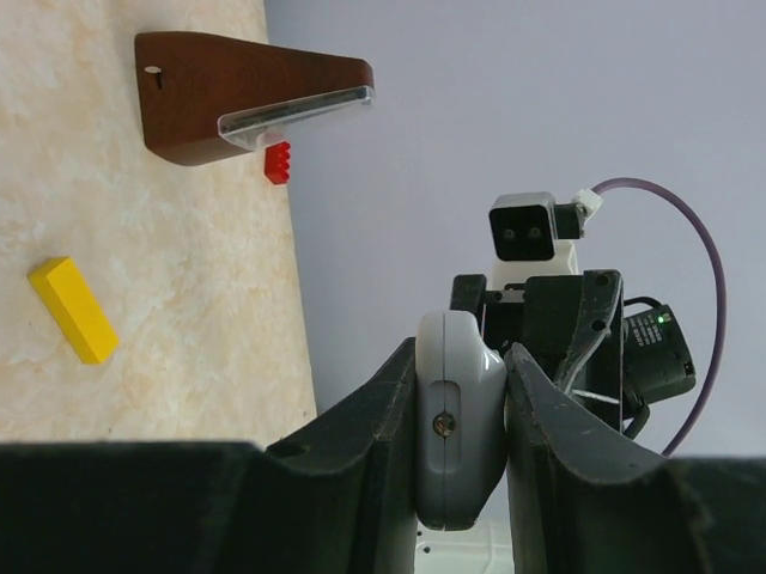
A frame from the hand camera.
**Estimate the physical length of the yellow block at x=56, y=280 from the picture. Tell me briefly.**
around 77 mm

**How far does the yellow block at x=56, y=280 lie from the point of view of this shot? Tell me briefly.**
Roughly 336 mm.

